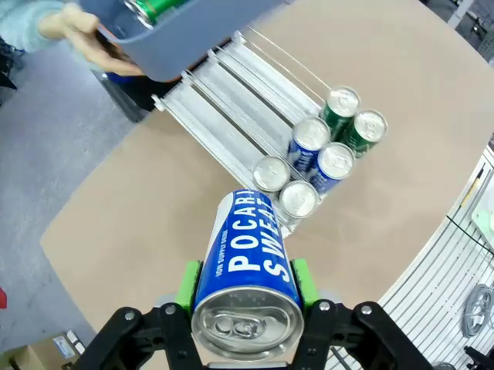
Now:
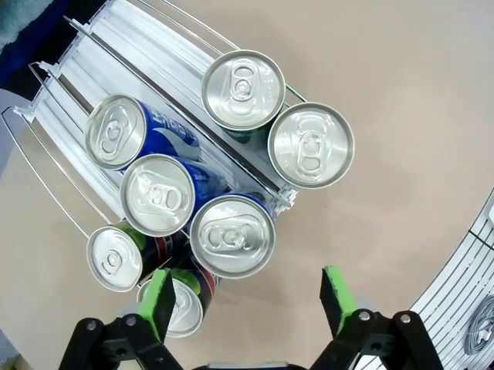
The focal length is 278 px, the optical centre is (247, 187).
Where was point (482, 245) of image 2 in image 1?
[469, 240]
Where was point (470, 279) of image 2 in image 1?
[461, 267]
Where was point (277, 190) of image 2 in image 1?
hidden
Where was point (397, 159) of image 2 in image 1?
[404, 160]
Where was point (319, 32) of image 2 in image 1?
[362, 86]
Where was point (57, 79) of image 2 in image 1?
[189, 85]
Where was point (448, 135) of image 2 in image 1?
[435, 149]
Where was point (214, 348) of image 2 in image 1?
hidden
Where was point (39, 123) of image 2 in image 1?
[170, 113]
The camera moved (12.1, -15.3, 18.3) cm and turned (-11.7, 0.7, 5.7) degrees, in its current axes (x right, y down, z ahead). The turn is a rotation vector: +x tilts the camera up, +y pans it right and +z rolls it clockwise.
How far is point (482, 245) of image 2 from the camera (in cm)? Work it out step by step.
Same point in image 1: (469, 240)
Lens distortion: too large to triangulate
Depth by eye: about 41.0 cm
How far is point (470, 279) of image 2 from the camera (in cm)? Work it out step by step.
Same point in image 1: (461, 267)
Lens distortion: too large to triangulate
Depth by eye: about 41.6 cm
